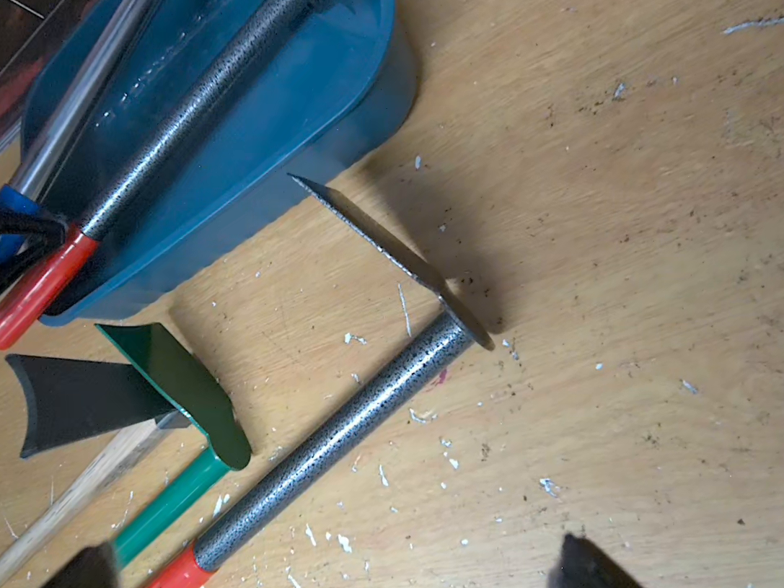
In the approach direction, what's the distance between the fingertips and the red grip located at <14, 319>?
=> Around 251 millimeters.
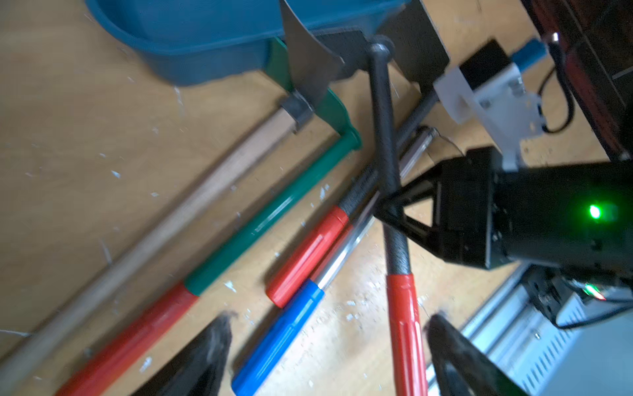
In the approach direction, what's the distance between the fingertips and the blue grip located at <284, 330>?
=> Around 76 millimeters.
